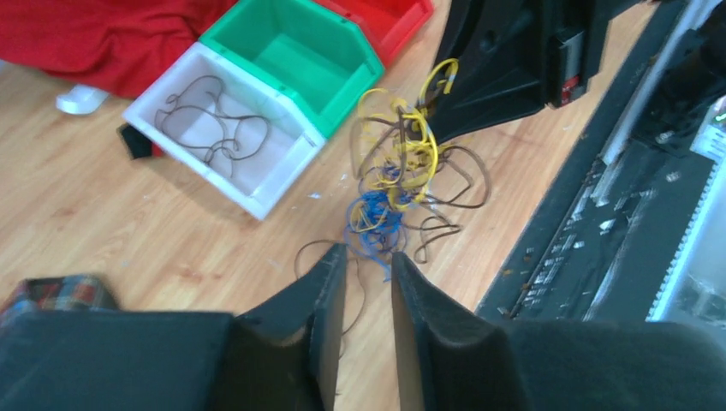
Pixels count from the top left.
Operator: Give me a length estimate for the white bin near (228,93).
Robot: The estimated length of the white bin near (228,93) is 19 centimeters.
